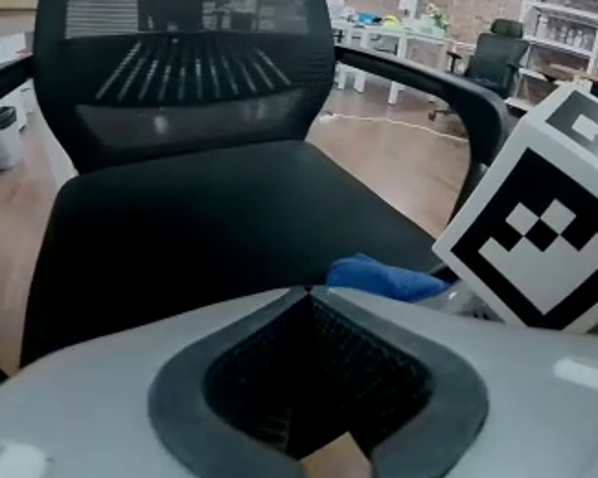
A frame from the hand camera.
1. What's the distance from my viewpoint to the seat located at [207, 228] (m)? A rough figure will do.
The camera is 0.36 m from the seat located at [207, 228].
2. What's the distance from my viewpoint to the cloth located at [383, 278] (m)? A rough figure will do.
The camera is 0.21 m from the cloth located at [383, 278].
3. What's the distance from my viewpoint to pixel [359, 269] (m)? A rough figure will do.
The camera is 0.24 m from pixel [359, 269].
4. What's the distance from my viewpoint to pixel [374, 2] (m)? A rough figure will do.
The camera is 4.02 m from pixel [374, 2].
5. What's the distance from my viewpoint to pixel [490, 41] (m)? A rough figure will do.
The camera is 1.91 m from pixel [490, 41].
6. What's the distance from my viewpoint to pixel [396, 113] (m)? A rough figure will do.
The camera is 2.32 m from pixel [396, 113].
